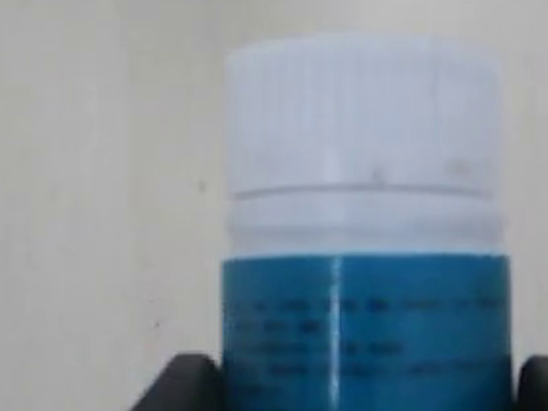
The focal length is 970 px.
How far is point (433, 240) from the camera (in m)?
0.10
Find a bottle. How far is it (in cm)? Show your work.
Location: (362, 325)
Edges: (222, 356), (509, 356)
Apparent size = 509 - 222 = 287 px
True size: about 3.2 cm
Depth = focal length * true size / apparent size = 970 * 3.2 / 287 = 10.8 cm
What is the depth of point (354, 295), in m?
0.10
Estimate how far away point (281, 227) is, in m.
0.10
